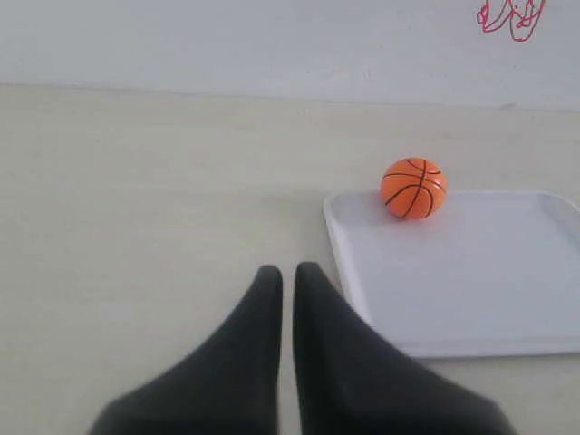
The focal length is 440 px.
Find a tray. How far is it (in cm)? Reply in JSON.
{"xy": [489, 290], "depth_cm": 37.1}
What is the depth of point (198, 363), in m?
0.070
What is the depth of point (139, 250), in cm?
38.6
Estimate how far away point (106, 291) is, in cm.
34.7
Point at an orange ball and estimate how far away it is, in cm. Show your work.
Position in the image: (414, 188)
Edge pixels: (380, 188), (447, 188)
Apparent size = 447 - 380 = 67 px
Real size ~ 6.1 cm
Distance = focal length * real size / apparent size = 440 * 6.1 / 67 = 40.1 cm
